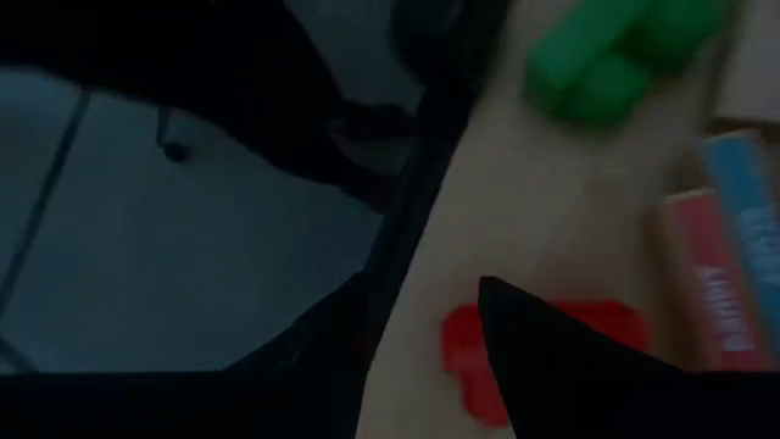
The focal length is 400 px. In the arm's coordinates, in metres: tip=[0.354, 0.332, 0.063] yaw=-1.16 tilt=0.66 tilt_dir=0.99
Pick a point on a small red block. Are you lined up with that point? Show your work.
Small red block: pixel (462, 355)
Going straight down, the gripper lands at: (479, 288)
Gap right in the image ≈ 0.000 m
Gap up in the image ≈ -0.023 m
Image right, in the arm's axes = (cos(yaw), sin(yaw)) = (cos(-1.16), sin(-1.16)) = (0.399, -0.917)
Image up, in the arm's axes = (-sin(yaw), cos(yaw)) = (0.917, 0.399)
Move = gap right × image right + gap up × image up = 0.000 × (0.399, -0.917) + (-0.023) × (0.917, 0.399) = (-0.021, -0.009) m
New position = tip + move = (0.354, 0.332) + (-0.021, -0.009) = (0.333, 0.323) m
Distance to move = √((-0.021)² + (-0.009)²) = 0.023 m
Lined up (within 0.02 m)? 0.023 ≥ 0.02, so no
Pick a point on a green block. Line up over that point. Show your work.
Green block: pixel (603, 55)
Going straight down, the gripper lands at: (479, 288)
Gap right in the image ≈ 0.052 m
Gap up in the image ≈ 0.080 m
Image right, in the arm's axes = (cos(yaw), sin(yaw)) = (cos(-1.16), sin(-1.16)) = (0.399, -0.917)
Image up, in the arm's axes = (-sin(yaw), cos(yaw)) = (0.917, 0.399)
Move = gap right × image right + gap up × image up = 0.052 × (0.399, -0.917) + 0.080 × (0.917, 0.399) = (0.094, -0.016) m
New position = tip + move = (0.354, 0.332) + (0.094, -0.016) = (0.448, 0.316) m
Distance to move = √(0.094² + (-0.016)²) = 0.095 m
Already lined up (within 0.02 m)? 0.095 ≥ 0.02, so no
